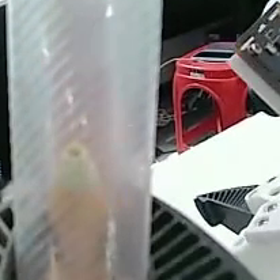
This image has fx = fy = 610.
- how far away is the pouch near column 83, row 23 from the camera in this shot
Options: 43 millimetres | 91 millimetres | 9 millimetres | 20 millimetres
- 91 millimetres
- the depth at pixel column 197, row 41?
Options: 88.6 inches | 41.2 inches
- 88.6 inches
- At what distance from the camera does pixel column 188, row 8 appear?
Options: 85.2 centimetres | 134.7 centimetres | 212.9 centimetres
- 212.9 centimetres
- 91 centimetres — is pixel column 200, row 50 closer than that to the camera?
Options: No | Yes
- No
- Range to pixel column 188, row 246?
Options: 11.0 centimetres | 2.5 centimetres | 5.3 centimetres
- 11.0 centimetres
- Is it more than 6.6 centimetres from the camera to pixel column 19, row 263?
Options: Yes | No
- Yes
